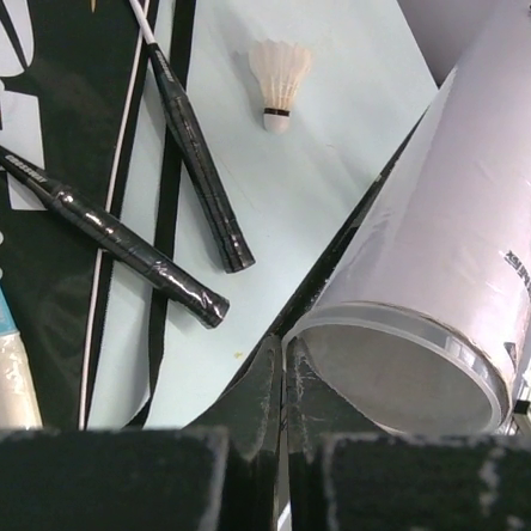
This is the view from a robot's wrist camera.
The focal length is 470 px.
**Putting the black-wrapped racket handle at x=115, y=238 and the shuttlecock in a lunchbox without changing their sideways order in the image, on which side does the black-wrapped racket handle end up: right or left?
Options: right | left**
left

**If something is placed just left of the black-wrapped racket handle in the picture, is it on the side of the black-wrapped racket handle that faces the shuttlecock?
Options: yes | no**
no

